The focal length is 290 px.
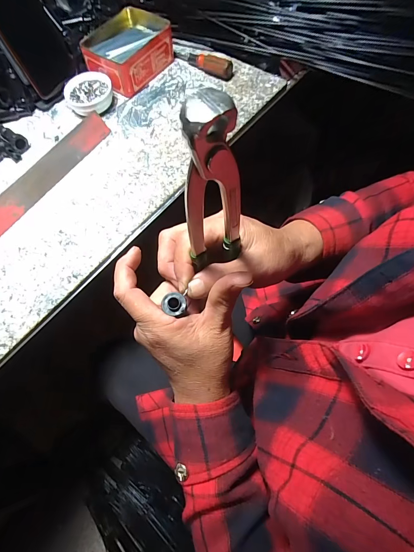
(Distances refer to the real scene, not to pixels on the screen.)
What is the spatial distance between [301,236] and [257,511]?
23.1cm

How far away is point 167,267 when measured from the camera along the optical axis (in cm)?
23.0

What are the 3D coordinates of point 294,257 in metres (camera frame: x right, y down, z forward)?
(0.071, -0.013, 0.254)

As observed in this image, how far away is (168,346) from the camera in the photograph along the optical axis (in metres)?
0.203

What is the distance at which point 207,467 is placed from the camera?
21.3 centimetres

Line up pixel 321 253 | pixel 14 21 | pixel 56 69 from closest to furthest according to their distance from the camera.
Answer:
pixel 321 253 → pixel 14 21 → pixel 56 69

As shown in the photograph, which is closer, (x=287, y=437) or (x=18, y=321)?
(x=287, y=437)

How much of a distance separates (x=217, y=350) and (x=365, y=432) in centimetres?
10.2

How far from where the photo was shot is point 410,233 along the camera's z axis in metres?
0.233

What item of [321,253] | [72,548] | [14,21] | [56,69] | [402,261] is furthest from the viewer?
[72,548]

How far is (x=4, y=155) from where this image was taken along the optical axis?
432 mm

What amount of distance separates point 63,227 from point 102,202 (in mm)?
62

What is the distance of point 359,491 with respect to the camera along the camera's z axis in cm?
14.5

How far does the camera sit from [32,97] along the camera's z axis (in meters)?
0.457

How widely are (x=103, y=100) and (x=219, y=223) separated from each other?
0.361m

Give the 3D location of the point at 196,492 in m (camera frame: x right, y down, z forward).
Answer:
(-0.009, 0.170, 0.210)

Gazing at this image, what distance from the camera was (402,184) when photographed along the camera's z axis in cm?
33.5

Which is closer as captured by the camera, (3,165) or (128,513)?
(3,165)

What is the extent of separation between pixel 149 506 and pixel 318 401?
89.9 cm

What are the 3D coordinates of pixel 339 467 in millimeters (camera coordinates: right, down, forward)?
(73, 108, 161)

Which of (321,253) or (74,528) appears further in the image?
(74,528)

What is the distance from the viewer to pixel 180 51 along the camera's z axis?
0.535m

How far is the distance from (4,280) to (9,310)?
1.71 inches
